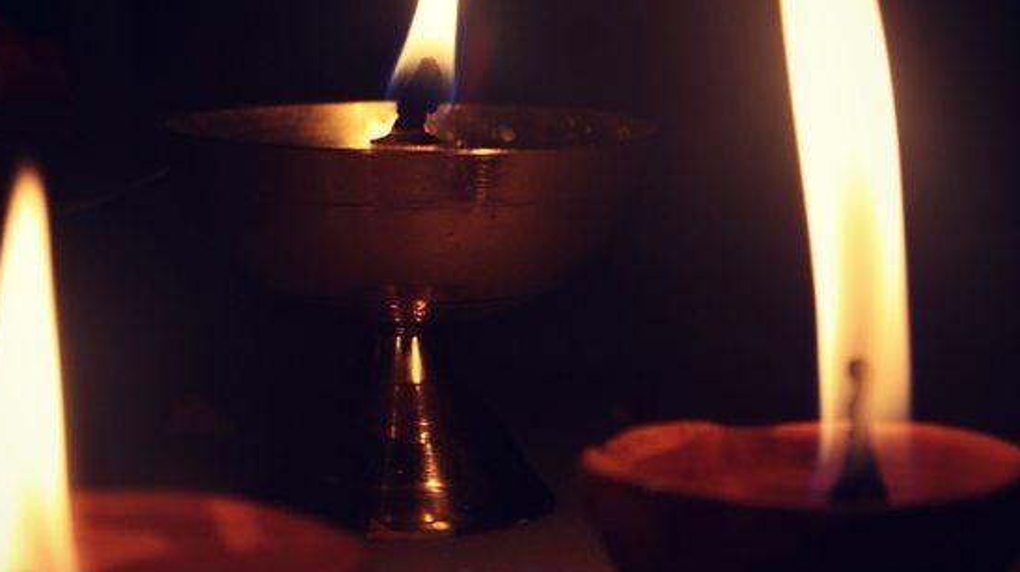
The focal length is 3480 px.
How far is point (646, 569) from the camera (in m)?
0.446
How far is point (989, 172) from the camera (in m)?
0.668
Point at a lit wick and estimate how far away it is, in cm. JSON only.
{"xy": [858, 449], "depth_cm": 44.7}
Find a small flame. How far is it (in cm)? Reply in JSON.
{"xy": [841, 125], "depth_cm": 48.2}
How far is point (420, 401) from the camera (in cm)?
56.3
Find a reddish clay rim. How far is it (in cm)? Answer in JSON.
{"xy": [133, 554], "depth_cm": 43.9}
